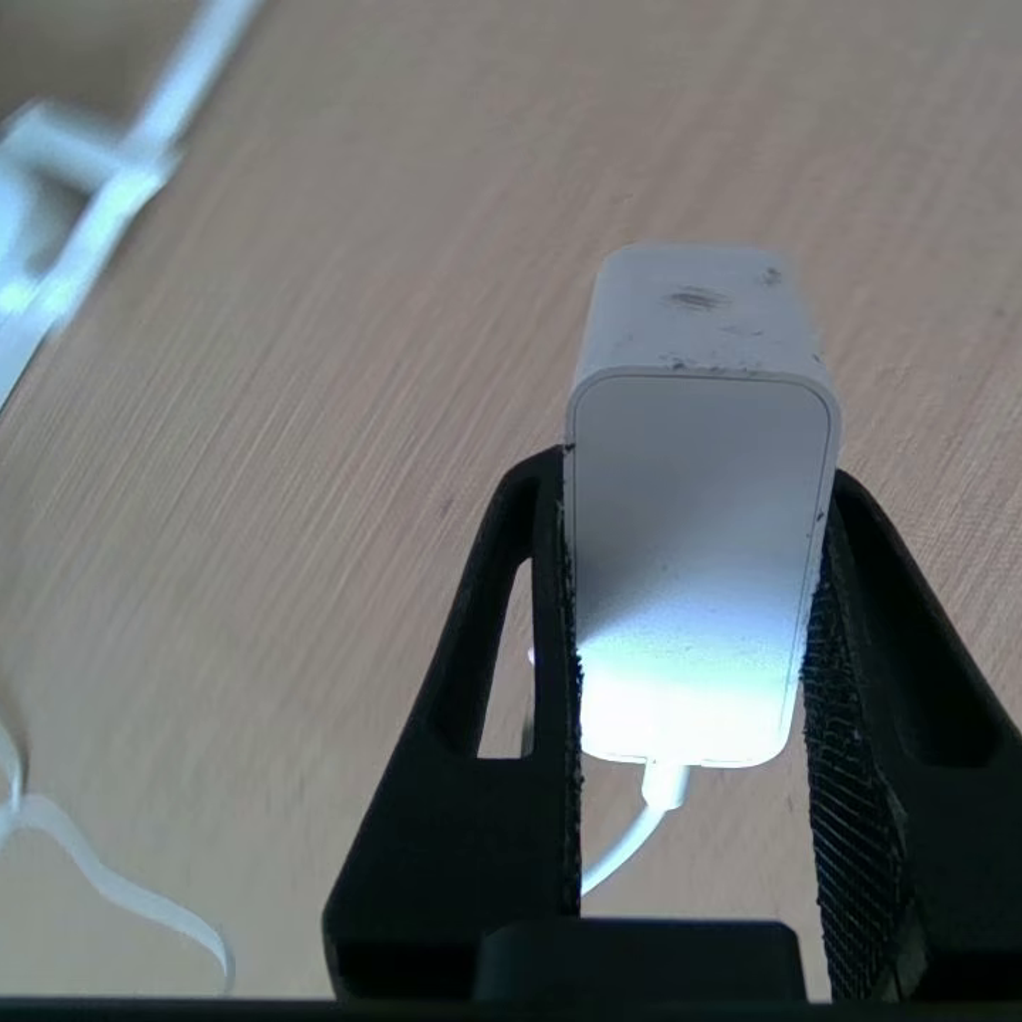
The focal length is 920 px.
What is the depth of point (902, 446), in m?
0.286
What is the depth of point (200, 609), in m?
0.331
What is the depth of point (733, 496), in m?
0.103
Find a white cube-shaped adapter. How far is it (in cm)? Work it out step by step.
Position in the image: (703, 406)
Endpoints: (566, 498), (825, 512)
Apparent size = √((825 - 566)² + (512 - 498)²) = 259 px
Physical size ≈ 2.9 cm
Depth = focal length · physical size / apparent size = 920 · 2.9 / 259 = 10.3 cm
